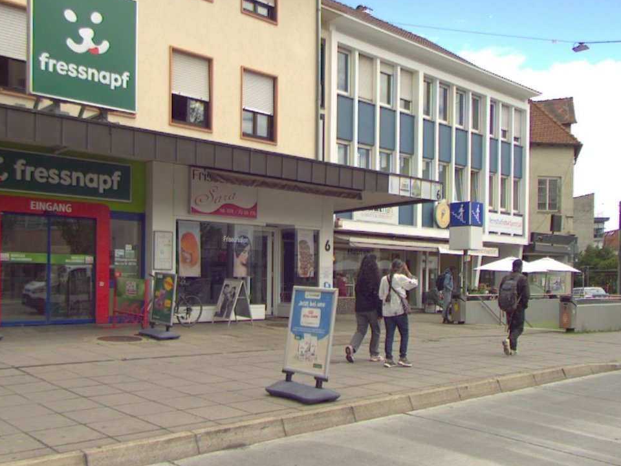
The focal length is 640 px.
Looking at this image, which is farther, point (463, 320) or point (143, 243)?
point (463, 320)

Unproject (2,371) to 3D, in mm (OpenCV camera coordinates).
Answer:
(-3762, 1609, 7380)

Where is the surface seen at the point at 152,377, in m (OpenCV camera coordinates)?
(-1.90, 1.66, 7.50)

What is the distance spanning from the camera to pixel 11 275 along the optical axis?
1698cm

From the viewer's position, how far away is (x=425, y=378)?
838 cm

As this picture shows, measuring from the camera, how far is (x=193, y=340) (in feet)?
36.9

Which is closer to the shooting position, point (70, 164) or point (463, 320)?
point (70, 164)

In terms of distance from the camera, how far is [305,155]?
14300mm

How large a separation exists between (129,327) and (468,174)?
1949cm

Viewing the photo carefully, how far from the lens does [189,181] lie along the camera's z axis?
46.9ft

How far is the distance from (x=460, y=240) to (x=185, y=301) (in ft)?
35.2

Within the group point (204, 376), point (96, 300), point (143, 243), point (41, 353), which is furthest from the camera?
point (143, 243)

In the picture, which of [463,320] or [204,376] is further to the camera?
[463,320]

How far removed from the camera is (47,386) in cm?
669

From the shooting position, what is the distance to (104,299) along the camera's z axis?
13.0m

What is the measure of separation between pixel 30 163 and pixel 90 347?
4168 mm

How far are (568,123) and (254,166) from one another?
2805cm

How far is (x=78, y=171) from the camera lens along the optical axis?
12.6 meters

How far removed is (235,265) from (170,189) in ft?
8.19

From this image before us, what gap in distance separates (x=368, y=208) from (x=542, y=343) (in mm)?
10540

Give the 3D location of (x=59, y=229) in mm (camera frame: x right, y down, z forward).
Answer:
(-7142, -112, 17615)

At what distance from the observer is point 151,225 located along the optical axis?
13709 mm

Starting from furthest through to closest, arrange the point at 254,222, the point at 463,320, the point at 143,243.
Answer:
the point at 463,320
the point at 254,222
the point at 143,243
